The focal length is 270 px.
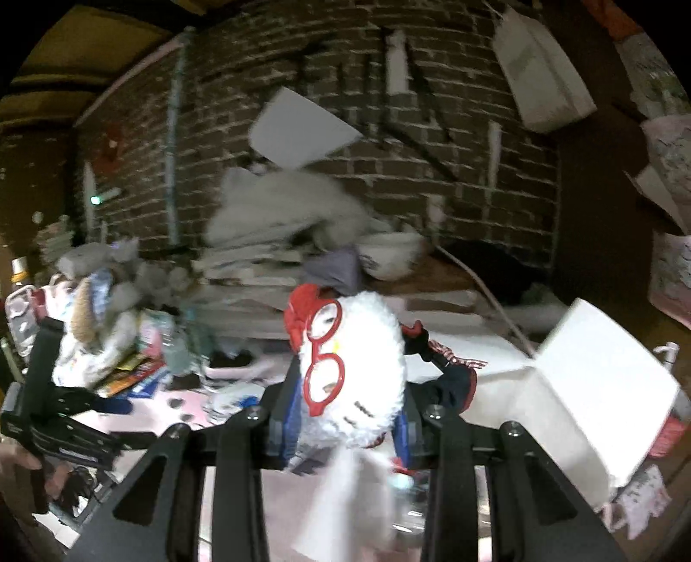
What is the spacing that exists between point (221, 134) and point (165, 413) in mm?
767

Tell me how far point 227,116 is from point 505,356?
892mm

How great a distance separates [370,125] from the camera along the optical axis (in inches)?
22.75

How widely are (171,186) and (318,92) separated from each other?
1.751 ft

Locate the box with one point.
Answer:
(592, 389)

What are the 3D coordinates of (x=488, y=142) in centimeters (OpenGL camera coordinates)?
(36.9, 38.6, -52.8)

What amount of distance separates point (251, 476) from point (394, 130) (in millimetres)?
708

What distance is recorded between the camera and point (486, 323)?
1.034 ft

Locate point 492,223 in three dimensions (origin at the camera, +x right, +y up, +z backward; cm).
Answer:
(38.6, 18.2, -60.0)

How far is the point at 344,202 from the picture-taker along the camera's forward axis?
525 mm

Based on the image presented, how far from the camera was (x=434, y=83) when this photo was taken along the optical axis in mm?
499

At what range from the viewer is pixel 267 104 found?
59.5cm

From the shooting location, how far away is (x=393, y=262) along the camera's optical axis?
0.389m

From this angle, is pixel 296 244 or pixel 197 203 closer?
pixel 296 244

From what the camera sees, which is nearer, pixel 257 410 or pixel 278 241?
pixel 257 410

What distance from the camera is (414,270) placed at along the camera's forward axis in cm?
41.1

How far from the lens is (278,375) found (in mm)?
403

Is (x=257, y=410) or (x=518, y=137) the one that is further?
(x=518, y=137)
